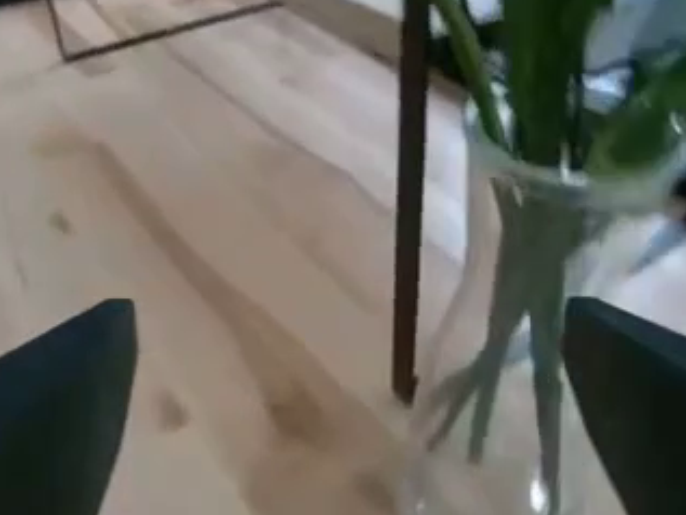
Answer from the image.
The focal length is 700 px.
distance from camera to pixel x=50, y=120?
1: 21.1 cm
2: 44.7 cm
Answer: 2
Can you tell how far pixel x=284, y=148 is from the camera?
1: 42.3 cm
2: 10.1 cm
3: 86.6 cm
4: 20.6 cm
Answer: 1
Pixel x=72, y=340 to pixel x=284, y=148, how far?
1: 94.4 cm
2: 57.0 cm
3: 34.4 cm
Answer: 3
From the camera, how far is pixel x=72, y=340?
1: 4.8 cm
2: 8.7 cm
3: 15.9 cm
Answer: 2
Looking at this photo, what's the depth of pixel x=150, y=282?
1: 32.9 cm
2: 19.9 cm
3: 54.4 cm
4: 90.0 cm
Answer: 1
